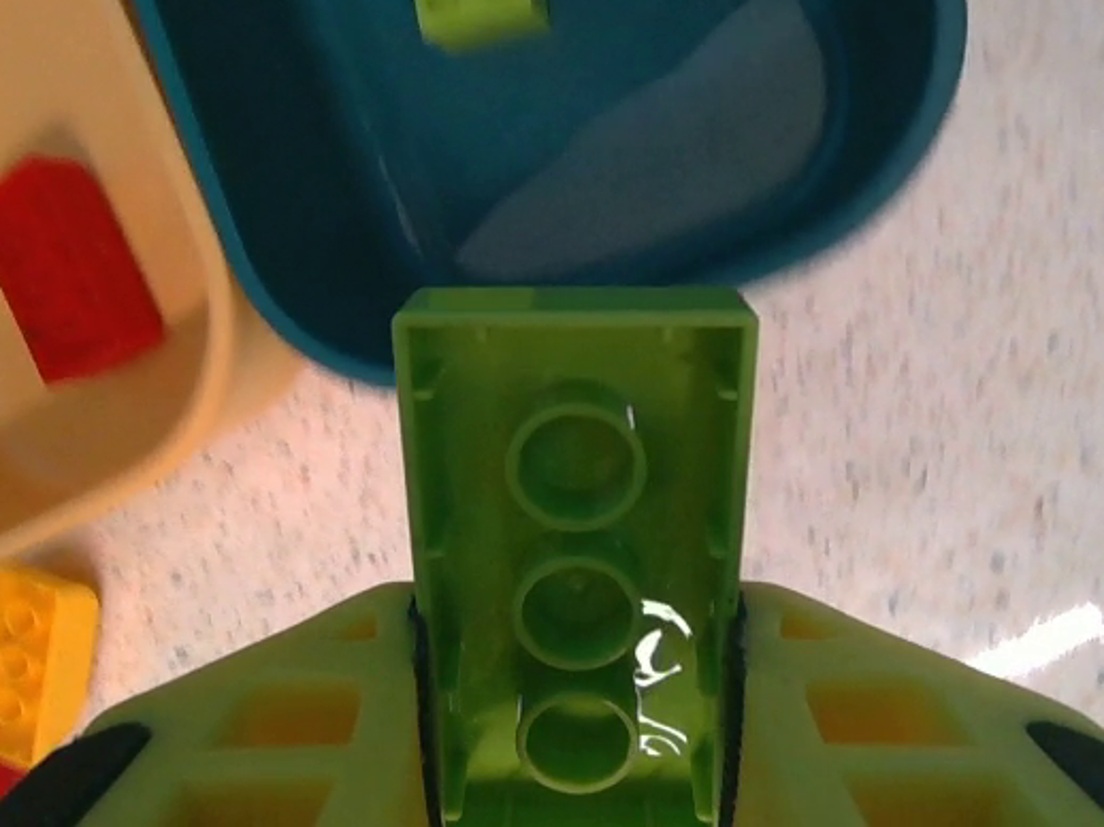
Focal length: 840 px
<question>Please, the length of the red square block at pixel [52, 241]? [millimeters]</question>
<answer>67mm</answer>
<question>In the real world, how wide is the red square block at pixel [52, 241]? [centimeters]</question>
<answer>3.9cm</answer>
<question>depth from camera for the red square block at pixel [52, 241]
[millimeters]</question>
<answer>250mm</answer>
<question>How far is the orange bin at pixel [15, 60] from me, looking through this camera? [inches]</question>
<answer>10.9in</answer>
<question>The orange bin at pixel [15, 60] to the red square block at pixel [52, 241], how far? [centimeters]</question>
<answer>7.4cm</answer>
